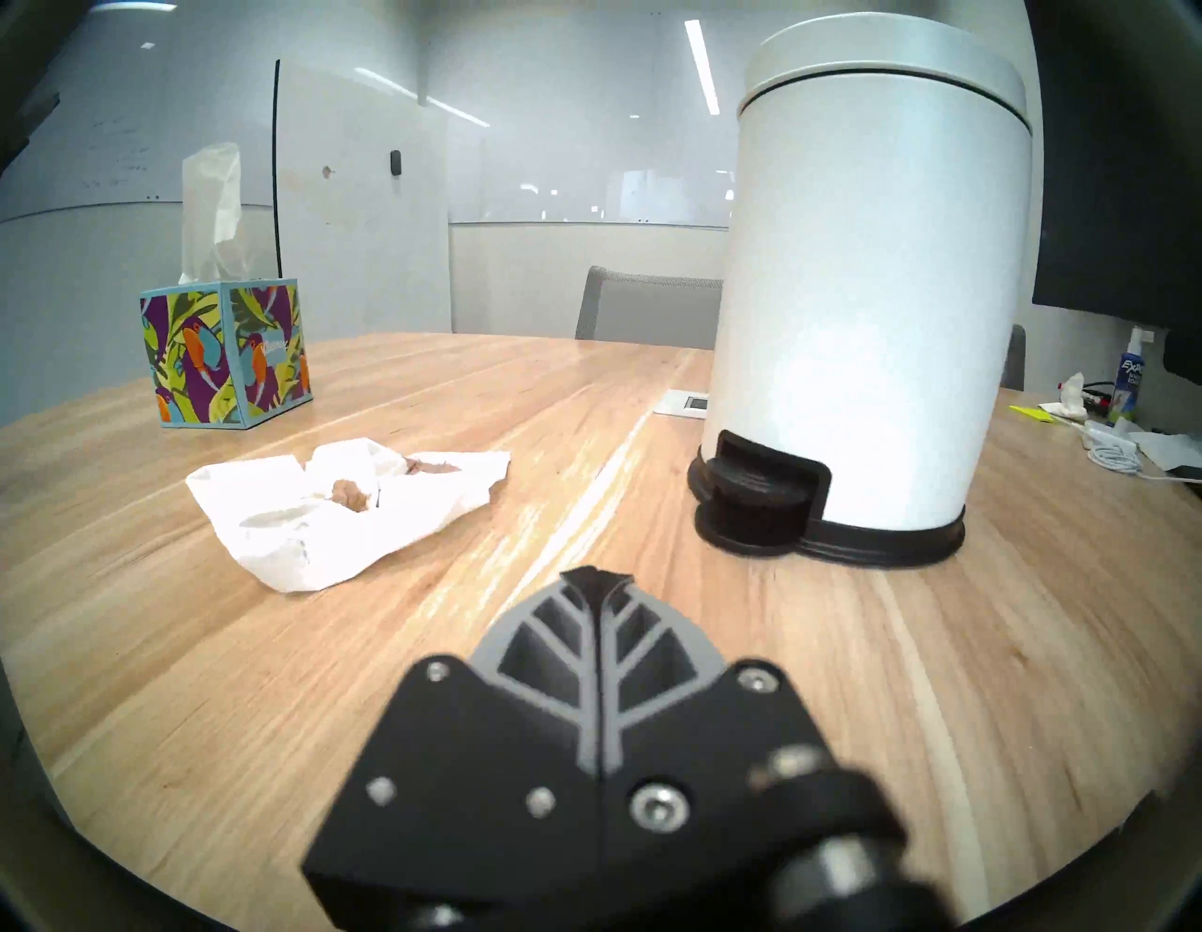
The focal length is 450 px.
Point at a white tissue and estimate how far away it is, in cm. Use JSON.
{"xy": [273, 516], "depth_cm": 18.7}
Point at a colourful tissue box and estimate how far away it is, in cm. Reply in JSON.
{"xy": [223, 341], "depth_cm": 34.8}
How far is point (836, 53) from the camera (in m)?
0.168
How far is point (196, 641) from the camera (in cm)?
14.8
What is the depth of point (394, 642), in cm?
16.3
